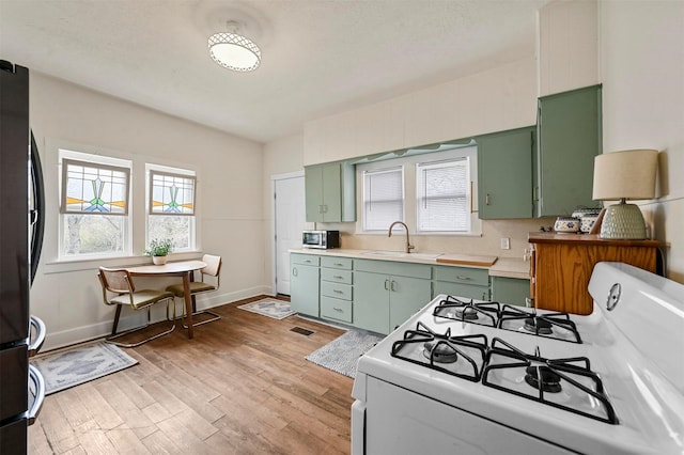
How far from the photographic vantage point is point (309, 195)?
404 centimetres

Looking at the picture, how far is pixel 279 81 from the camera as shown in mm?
2869

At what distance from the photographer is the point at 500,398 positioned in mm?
557

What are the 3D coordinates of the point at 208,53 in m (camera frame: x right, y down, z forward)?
(-1.19, -1.55, 2.40)

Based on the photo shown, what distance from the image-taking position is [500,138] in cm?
257

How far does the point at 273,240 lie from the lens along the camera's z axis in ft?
16.2

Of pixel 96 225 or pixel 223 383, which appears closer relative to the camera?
pixel 223 383

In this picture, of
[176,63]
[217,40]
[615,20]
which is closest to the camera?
[615,20]

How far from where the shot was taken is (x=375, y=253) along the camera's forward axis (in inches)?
132

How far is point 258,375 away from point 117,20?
3008 mm

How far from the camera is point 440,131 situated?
289 cm

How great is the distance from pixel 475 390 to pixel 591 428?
0.19 meters

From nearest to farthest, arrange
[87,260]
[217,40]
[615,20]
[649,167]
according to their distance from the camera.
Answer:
[649,167]
[615,20]
[217,40]
[87,260]

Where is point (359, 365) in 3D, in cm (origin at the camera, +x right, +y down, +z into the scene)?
(5, 39, 75)

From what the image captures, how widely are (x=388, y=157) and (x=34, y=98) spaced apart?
12.3 ft

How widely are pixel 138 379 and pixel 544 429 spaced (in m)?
2.90

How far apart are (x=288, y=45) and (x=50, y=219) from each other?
303cm

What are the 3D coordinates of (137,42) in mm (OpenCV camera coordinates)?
(-1709, -1548, 2248)

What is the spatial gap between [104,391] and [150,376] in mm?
298

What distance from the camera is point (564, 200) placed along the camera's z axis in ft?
6.39

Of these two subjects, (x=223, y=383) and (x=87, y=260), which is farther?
(x=87, y=260)

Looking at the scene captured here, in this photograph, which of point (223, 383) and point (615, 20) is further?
point (223, 383)

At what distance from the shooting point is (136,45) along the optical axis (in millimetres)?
2289
